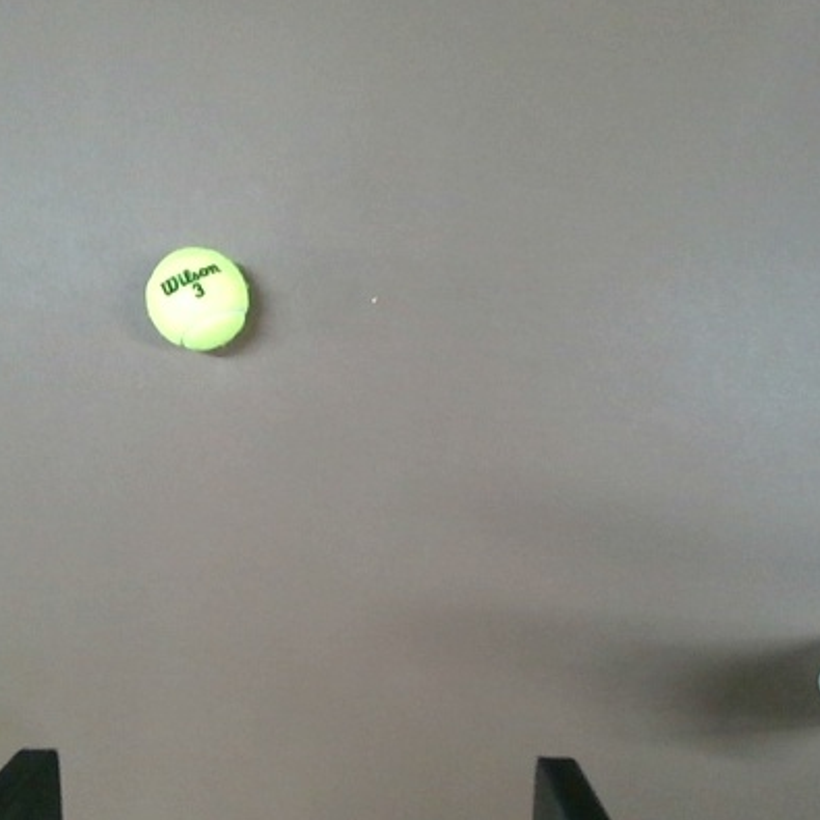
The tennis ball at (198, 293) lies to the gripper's left.
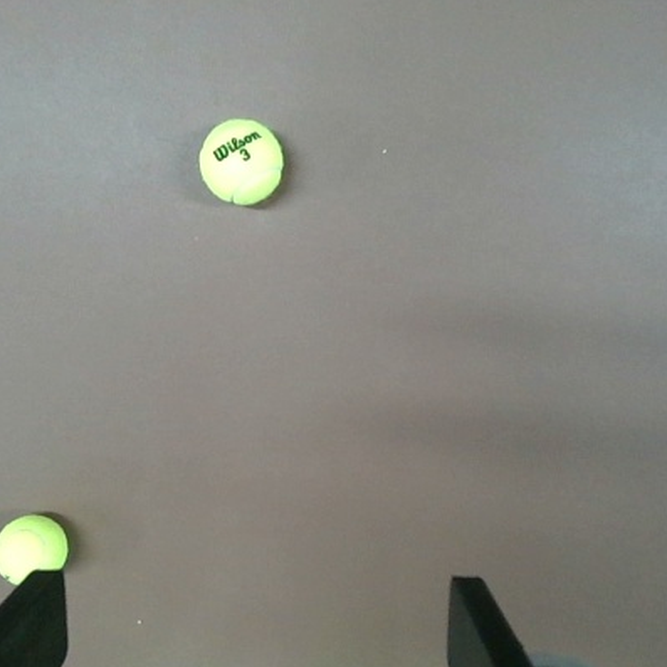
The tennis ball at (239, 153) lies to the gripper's left.
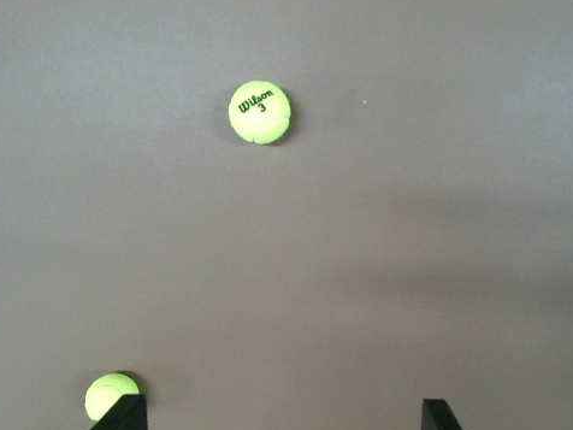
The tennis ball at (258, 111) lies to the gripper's left.
